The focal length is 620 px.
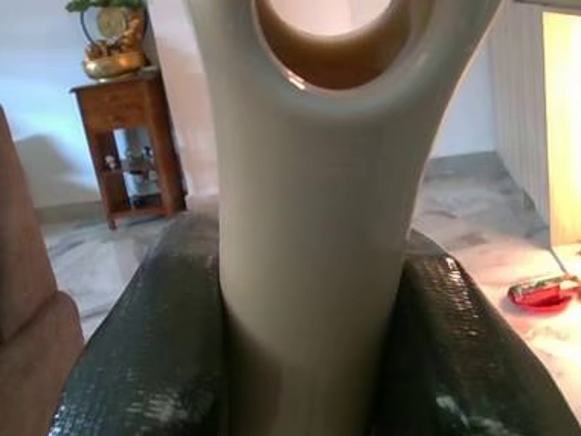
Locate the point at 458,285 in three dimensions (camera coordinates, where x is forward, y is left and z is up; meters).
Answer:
(0.078, -0.020, -0.008)

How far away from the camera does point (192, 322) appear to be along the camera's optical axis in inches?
2.61

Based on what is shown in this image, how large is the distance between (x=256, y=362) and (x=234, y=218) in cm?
1.7

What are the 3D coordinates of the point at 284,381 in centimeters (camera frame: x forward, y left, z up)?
(7.1, 0.1, -1.9)

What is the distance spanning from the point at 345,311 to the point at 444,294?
14mm

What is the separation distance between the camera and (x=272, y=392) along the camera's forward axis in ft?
0.24

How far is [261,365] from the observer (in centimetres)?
7.1

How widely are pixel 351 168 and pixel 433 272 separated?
0.02 meters

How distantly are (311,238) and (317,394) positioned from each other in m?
0.02

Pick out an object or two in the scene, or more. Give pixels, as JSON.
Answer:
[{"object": "broom handle", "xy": [340, 134]}]

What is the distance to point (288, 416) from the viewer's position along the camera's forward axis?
0.07 meters

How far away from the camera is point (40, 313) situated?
100.1 centimetres

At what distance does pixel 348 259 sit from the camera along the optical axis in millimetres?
63

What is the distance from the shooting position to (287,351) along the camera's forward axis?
0.226 feet

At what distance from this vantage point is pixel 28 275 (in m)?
0.98
